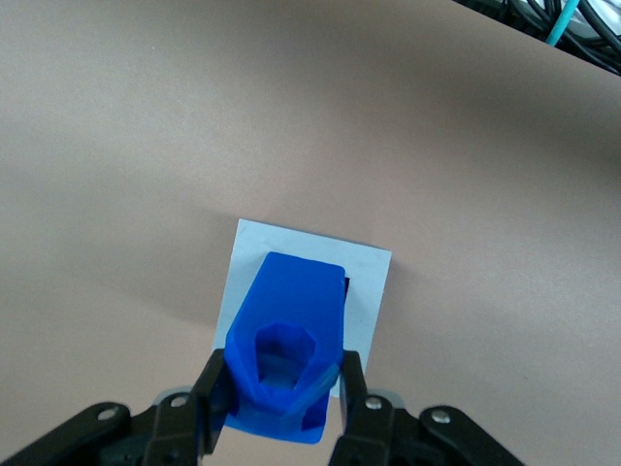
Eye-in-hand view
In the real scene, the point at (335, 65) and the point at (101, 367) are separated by 30.6 cm, point to point.
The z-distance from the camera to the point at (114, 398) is 30.1 cm.
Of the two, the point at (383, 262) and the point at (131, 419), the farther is the point at (383, 262).
